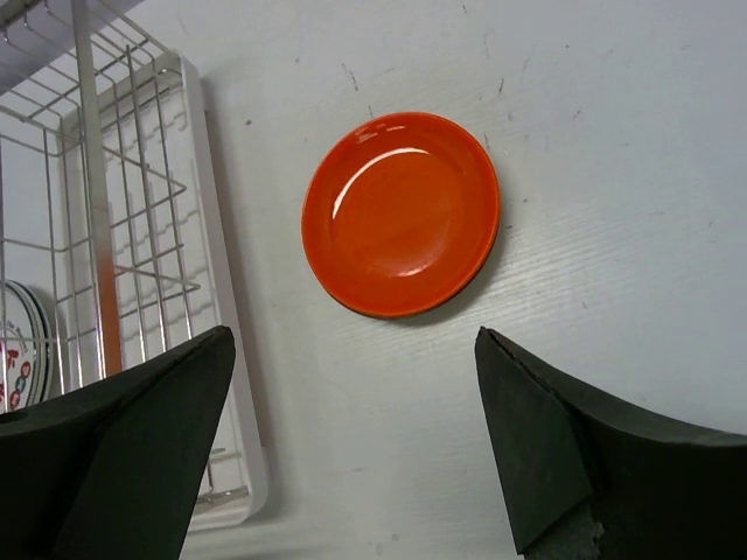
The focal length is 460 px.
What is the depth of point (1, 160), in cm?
58.6
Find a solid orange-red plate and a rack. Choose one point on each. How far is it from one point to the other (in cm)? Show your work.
Solid orange-red plate: at (403, 204), depth ≈ 34.4 cm
Rack: at (68, 226), depth ≈ 46.6 cm
Difference across the image ≈ 33.7 cm
Depth difference = 46.6 − 34.4 = 12.2 cm
Total distance = √(difference across the image² + depth difference²) = √(33.7² + 12.2²) = 35.8 cm
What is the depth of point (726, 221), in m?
0.275
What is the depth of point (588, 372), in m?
0.291
